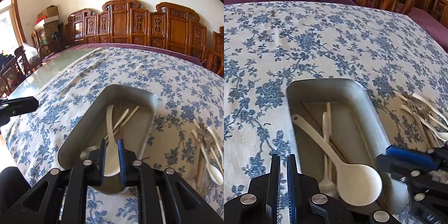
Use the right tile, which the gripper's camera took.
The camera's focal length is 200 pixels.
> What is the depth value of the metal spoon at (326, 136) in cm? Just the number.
29.3
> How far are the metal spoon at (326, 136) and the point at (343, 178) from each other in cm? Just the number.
7.5
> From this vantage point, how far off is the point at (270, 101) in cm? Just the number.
31.8
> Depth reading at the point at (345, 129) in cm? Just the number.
31.8
